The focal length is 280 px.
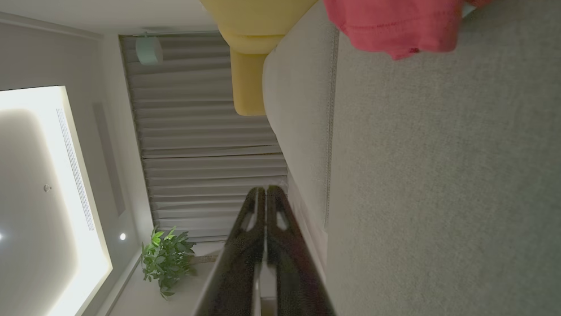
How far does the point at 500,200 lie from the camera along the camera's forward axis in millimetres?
132

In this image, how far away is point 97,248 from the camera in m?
2.74

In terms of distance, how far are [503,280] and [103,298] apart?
382.4 cm

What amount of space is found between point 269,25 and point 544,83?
46.46 inches

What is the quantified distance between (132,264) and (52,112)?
2267 millimetres

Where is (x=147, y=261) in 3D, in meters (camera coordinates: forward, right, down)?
(3.208, -1.607, 1.253)

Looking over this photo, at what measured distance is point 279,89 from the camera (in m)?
1.26

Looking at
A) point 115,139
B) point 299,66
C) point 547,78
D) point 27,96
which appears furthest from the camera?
point 115,139

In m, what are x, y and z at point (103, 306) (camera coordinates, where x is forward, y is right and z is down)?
(2.876, -1.978, 1.664)

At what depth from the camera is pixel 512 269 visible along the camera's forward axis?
0.415ft

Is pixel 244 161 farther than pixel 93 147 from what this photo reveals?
Yes

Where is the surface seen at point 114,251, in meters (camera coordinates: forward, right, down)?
(3.321, -2.093, 1.185)

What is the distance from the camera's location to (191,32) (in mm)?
3339

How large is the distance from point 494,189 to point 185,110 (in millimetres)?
3745

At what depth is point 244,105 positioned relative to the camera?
2.83 metres

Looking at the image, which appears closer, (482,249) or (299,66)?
(482,249)

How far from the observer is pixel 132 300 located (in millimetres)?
3020

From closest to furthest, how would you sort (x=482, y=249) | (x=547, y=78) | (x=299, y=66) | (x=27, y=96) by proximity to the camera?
(x=547, y=78), (x=482, y=249), (x=299, y=66), (x=27, y=96)

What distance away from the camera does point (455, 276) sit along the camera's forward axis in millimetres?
158

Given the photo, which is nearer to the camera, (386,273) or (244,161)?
(386,273)

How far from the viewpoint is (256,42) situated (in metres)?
1.72

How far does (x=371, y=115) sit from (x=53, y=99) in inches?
120.20

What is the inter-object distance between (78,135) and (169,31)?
154.4 centimetres
